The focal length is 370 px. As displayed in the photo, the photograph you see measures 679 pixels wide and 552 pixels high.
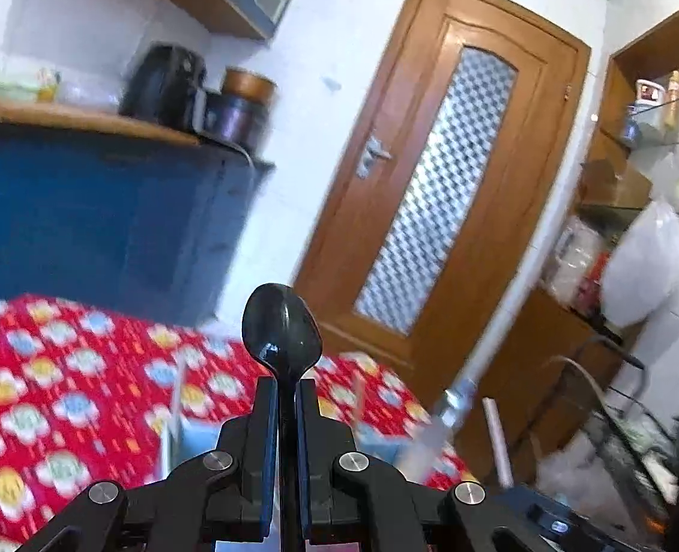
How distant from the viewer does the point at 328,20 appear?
4.488 feet

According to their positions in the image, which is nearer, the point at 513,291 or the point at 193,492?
the point at 193,492

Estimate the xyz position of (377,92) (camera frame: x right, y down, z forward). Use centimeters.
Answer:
(17.9, -76.2, 141.5)

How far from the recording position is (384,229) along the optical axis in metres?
1.533

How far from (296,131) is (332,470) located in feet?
5.172

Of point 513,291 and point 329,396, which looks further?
point 513,291

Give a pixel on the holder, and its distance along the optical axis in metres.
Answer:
(195, 436), 0.187 metres

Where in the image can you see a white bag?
(640, 271)

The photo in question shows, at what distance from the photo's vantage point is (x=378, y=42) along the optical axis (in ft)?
4.482

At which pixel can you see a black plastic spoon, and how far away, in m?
[281, 331], 0.126 m

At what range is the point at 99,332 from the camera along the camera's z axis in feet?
1.191

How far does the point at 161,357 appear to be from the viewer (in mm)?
384

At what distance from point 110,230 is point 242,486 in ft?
2.823

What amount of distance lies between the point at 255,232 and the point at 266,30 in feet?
3.005

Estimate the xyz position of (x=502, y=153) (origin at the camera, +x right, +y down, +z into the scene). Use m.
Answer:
(0.695, -0.510, 1.392)

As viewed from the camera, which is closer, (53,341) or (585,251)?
(53,341)

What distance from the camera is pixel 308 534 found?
6.7 centimetres

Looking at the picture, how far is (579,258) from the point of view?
1112mm

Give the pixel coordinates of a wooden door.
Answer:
(442, 181)

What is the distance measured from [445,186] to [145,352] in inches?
53.35

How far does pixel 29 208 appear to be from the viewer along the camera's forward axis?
480 mm
